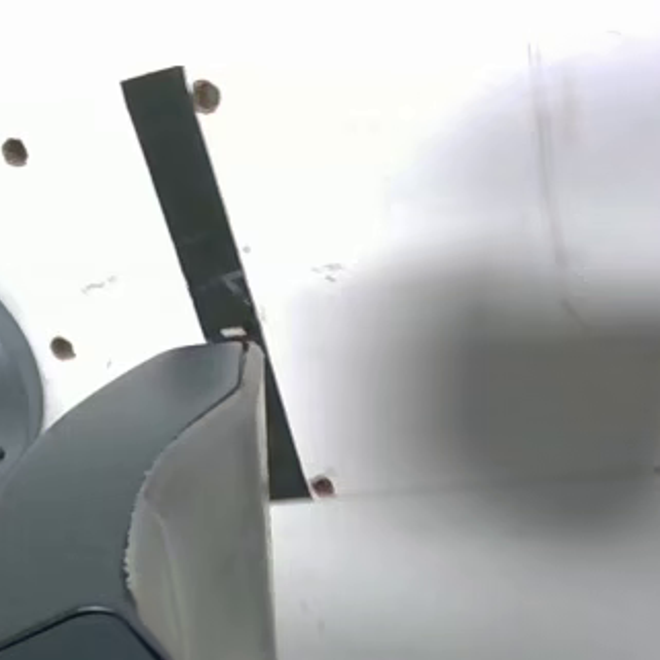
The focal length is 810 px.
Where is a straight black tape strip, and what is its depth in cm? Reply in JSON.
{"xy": [200, 223], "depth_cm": 24.8}
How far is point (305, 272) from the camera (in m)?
0.25
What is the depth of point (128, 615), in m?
0.07
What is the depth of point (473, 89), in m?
0.21
